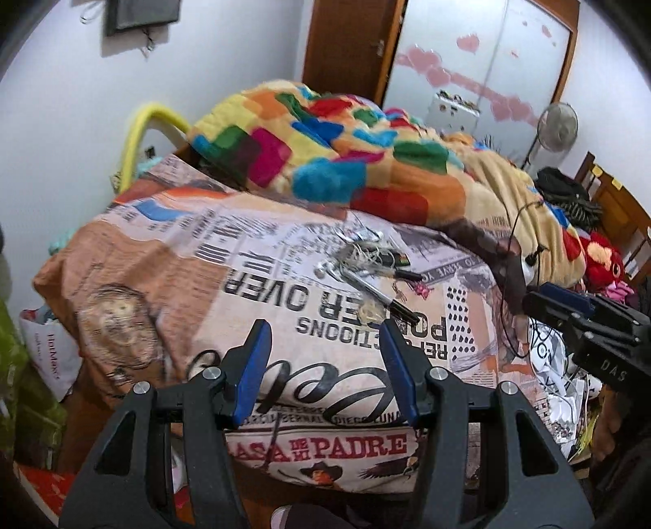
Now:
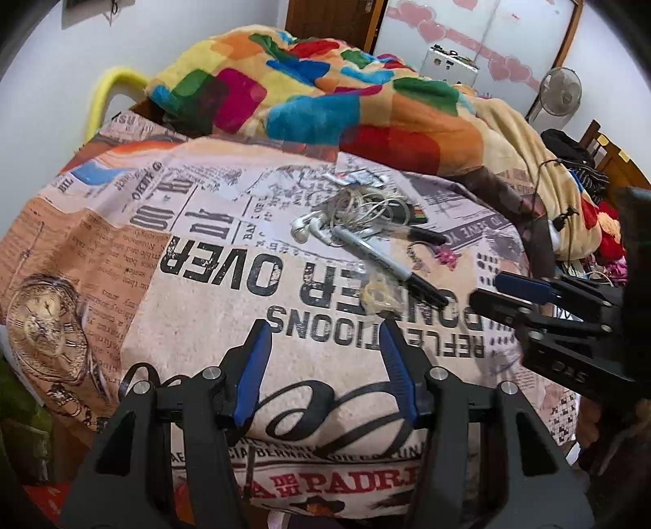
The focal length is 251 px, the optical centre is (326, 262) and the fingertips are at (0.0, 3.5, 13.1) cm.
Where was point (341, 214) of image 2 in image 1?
[347, 260]
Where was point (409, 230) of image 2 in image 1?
[394, 272]
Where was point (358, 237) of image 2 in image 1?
[358, 276]
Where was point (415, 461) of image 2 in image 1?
[393, 428]
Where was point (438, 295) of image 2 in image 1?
[411, 315]
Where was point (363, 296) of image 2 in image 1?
[359, 313]
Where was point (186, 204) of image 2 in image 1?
[239, 246]
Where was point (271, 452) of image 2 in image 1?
[293, 417]
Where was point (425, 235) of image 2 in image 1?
[406, 275]
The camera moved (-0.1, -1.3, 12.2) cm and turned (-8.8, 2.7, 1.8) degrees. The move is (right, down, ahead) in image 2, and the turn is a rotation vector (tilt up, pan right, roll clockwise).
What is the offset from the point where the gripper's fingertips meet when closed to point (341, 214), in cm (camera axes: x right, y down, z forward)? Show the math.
In image 1: (347, 260)
Lens distortion: small
With the camera's turn undone = (347, 260) rotated by (8.8, -2.7, -1.8) degrees = (335, 221)
Shift in y = 221 - 214 = 7 px, too small to triangulate
Estimated depth ≈ 25.0 cm
Right of the camera ≈ 1.6 cm
Down from the camera ≈ -4.9 cm
From the fingertips = (right, down, depth) - fingertips = (1.6, -4.9, 25.0) - (0.0, 3.5, 13.1) = (1.6, -8.4, 11.9) cm
Would the fingertips close on that exact spot? no
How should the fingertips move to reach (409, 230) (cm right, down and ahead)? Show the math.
In image 1: (394, 272)
Lens distortion: small
With the camera's turn undone = (394, 272) rotated by (8.8, -2.7, -1.8) degrees = (381, 231)
Shift in x = 381 - 409 = -28 px
Pixels from centre = 381 - 326 = 55 px
Depth = (focal length × move right - pixels from centre × move ahead) / shift = (251 × (-0.1) - 55 × 12.2) / (-28) = (-25.1 - 671) / (-28) = -696.1 / (-28) = 24.9 cm
Right of the camera ≈ 8.7 cm
Down from the camera ≈ -3.3 cm
From the fingertips = (right, down, depth) - fingertips = (8.7, -3.3, 24.9) - (0.0, 3.5, 13.1) = (8.7, -6.8, 11.8) cm
Would the fingertips close on that exact spot? no
